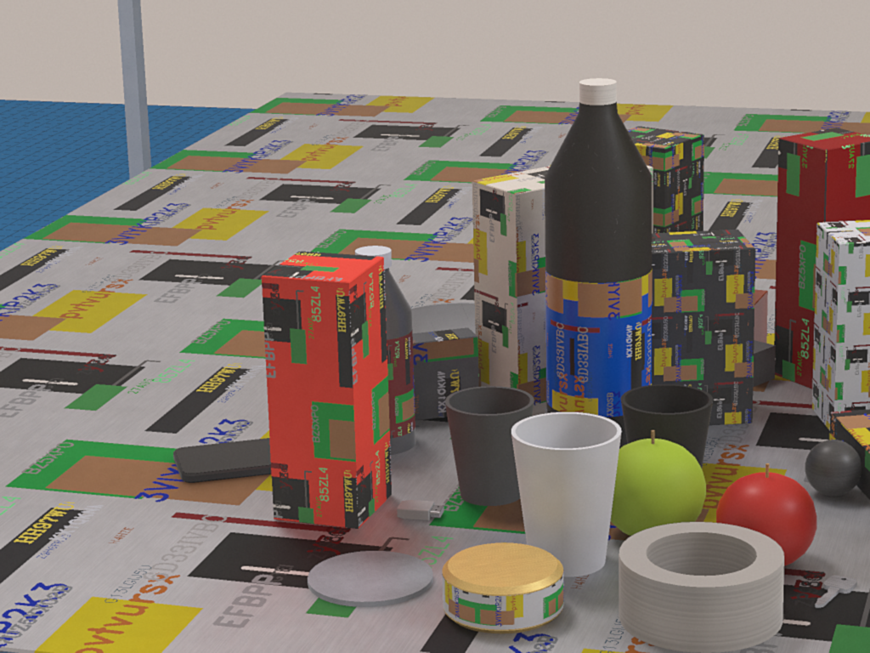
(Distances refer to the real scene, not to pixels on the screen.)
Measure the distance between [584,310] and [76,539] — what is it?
44.5 cm

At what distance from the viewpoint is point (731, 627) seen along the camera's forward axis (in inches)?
57.69

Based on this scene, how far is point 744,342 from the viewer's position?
1.873m

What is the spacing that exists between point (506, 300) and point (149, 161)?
3.150 meters

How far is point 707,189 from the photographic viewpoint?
270.6 centimetres

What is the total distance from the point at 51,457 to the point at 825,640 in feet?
2.321

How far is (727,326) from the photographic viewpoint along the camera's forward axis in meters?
1.867

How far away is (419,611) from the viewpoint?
1.543 metres

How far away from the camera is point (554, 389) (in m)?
1.819

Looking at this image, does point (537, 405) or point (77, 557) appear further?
point (537, 405)

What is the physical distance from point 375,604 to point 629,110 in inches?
67.87

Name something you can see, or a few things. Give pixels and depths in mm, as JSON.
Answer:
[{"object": "cup", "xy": [567, 485], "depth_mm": 1564}, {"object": "plug", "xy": [419, 510], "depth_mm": 1701}]

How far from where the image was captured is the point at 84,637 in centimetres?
151.7

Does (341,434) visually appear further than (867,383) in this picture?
No

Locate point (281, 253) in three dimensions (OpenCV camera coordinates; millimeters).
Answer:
(-173, -82, 2467)

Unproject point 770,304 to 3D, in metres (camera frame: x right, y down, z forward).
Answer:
(0.342, -0.022, 2.231)

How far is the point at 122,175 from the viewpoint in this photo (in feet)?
19.388

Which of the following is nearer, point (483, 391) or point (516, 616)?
point (516, 616)
